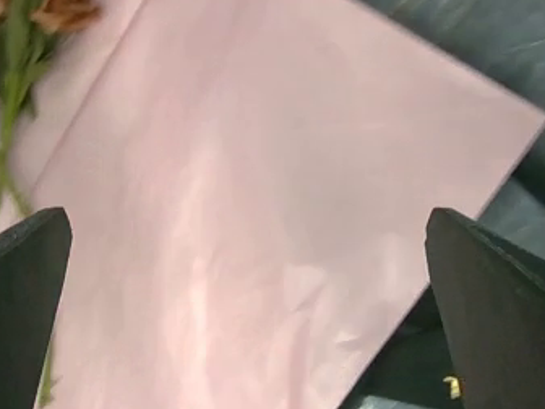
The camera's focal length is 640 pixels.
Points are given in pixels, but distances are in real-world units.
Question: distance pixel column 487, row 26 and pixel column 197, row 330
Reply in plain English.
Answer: approx 24.2 cm

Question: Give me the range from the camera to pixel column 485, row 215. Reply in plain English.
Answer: Close to 33.4 cm.

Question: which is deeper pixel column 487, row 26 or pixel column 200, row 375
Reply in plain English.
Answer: The more distant is pixel column 200, row 375.

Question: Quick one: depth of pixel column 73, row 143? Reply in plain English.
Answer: About 44.4 cm from the camera.

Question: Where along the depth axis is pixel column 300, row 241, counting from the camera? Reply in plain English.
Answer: 35.5 cm from the camera.

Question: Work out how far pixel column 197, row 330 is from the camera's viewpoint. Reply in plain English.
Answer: Close to 39.4 cm.

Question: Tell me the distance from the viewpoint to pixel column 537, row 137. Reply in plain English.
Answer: The camera is 32.3 cm from pixel column 537, row 137.

